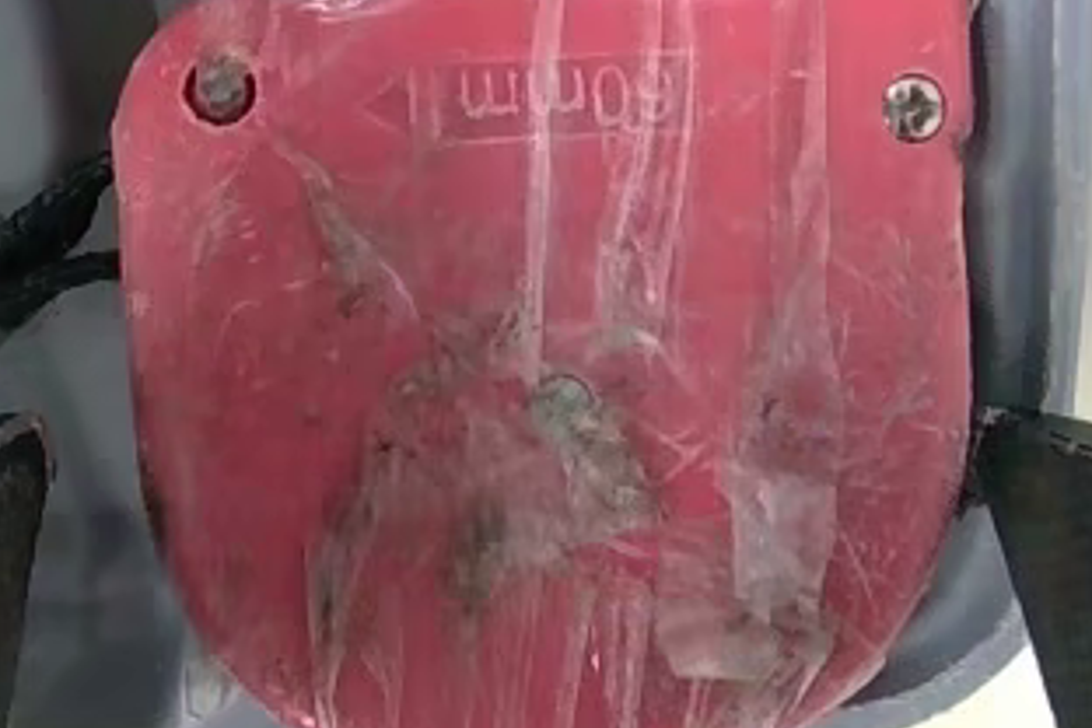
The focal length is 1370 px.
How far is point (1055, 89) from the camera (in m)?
0.09
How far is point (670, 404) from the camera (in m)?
0.09
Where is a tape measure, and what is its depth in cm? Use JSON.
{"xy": [554, 358], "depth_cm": 8.7}
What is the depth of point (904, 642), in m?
0.11
